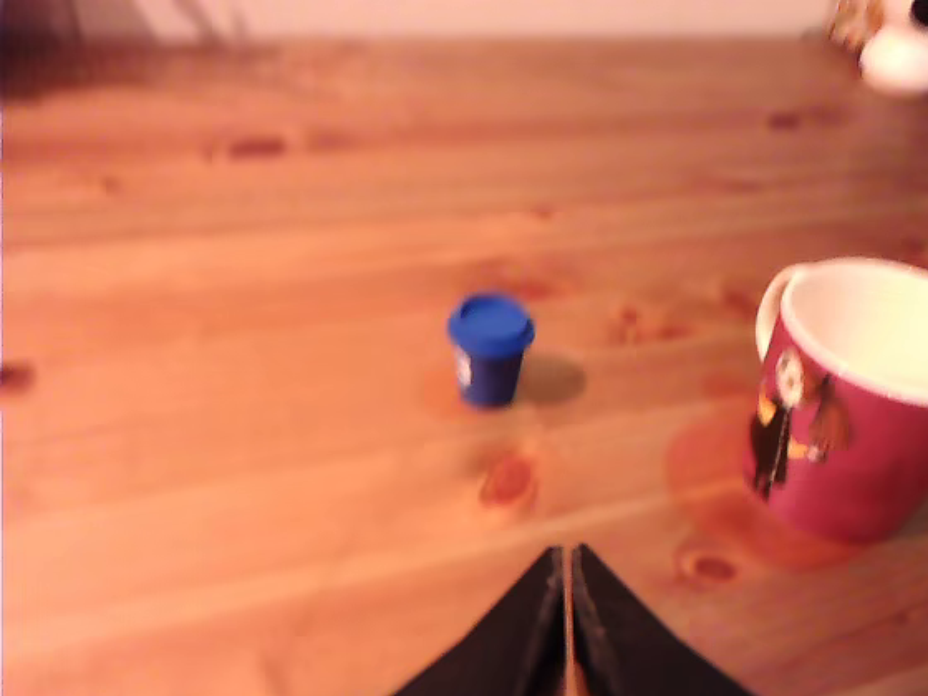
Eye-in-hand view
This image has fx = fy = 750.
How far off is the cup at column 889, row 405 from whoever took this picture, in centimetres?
about 23.9 centimetres
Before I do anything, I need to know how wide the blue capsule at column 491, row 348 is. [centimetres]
about 2.9 centimetres
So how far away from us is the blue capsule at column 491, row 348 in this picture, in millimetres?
about 302 millimetres
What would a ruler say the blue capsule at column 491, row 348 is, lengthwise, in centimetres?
about 5.0 centimetres
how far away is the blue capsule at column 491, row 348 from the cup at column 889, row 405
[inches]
about 5.8 inches
